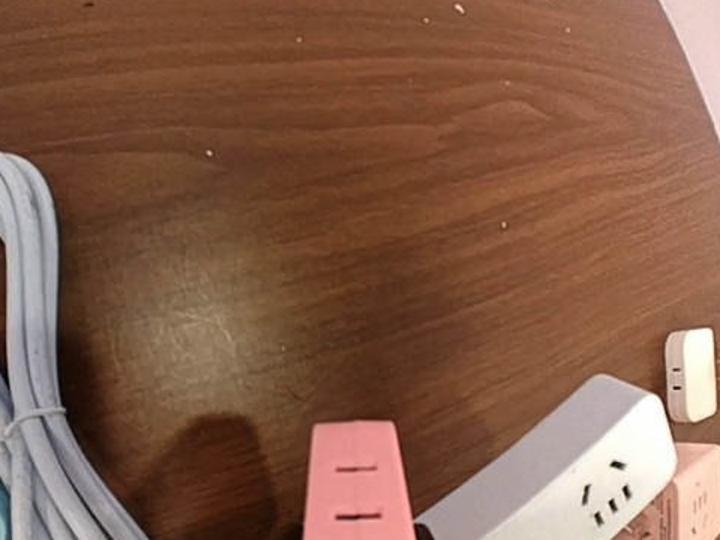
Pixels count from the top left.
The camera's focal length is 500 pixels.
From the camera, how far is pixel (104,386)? about 16.1 centimetres
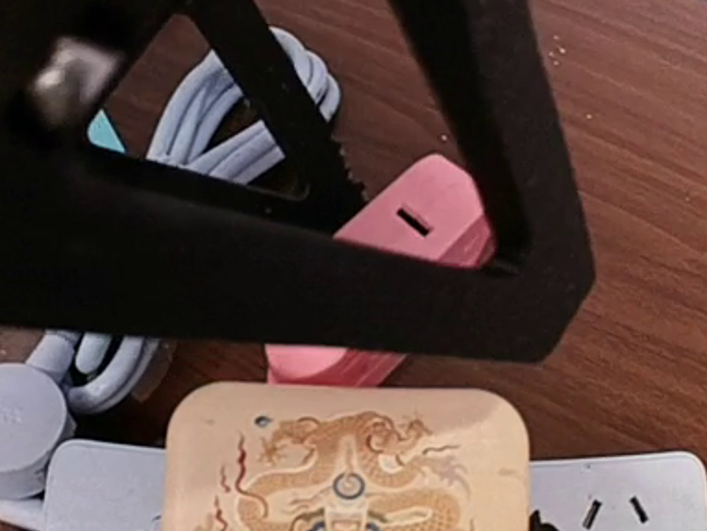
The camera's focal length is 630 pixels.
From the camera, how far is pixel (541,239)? about 6.8 centimetres
